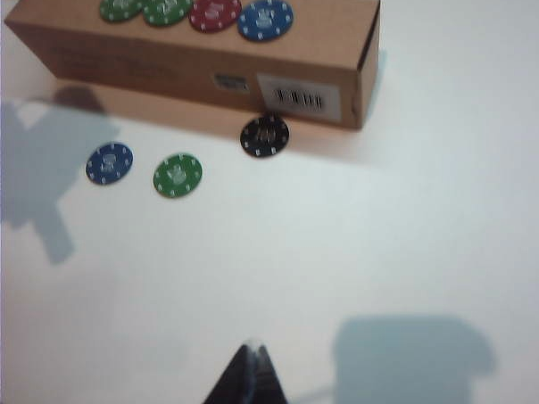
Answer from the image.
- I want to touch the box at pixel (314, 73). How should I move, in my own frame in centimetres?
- The box at pixel (314, 73) is 2.0 centimetres right, 0.7 centimetres up and 20.4 centimetres forward.
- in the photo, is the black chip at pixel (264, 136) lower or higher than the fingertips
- In the photo, the black chip at pixel (264, 136) appears higher than the fingertips.
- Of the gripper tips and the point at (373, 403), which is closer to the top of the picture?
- The gripper tips are closer to the top edge than the point at (373, 403).
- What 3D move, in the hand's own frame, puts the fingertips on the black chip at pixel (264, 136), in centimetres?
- In gripper coordinates, the offset from the fingertips to the black chip at pixel (264, 136) is 1.6 centimetres left, 4.9 centimetres down and 23.0 centimetres forward.
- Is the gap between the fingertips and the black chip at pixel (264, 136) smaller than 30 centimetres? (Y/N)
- Y
